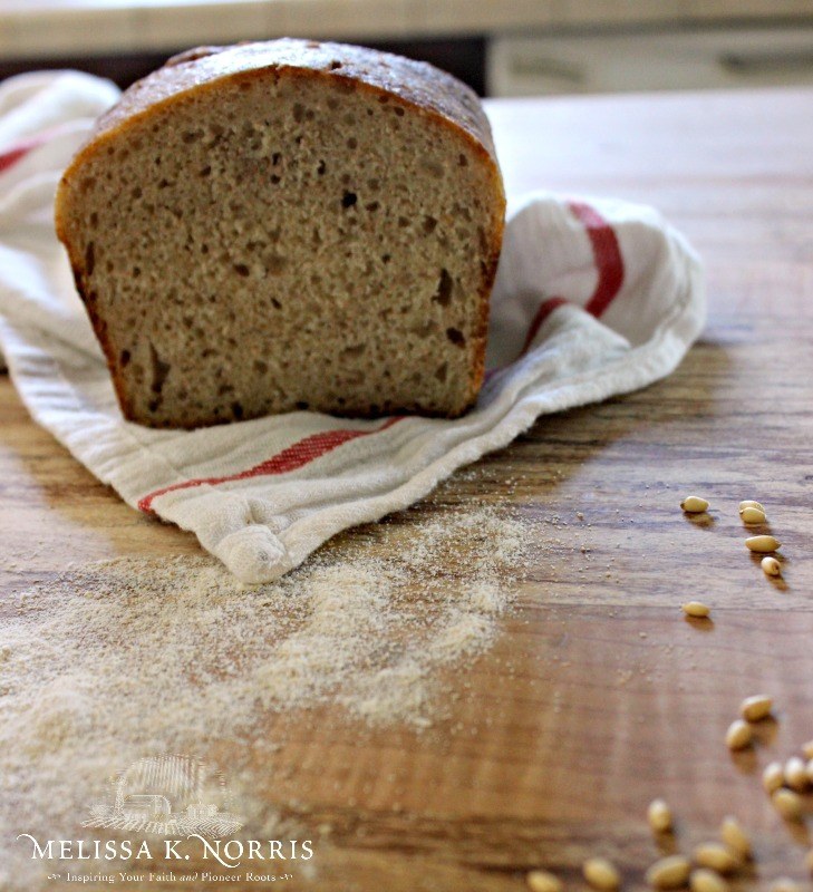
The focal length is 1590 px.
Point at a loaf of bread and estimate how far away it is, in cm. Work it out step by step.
Location: (287, 236)
Edge pixels: (66, 243), (501, 226)
Apparent size = √((501 - 66)² + (243 - 226)²) = 435 px
Real size ≈ 11.3 cm
Distance = focal length × real size / apparent size = 1590 × 11.3 / 435 = 41.3 cm
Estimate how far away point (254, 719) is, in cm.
33.9
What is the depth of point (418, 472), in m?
0.409
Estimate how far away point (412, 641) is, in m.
0.356
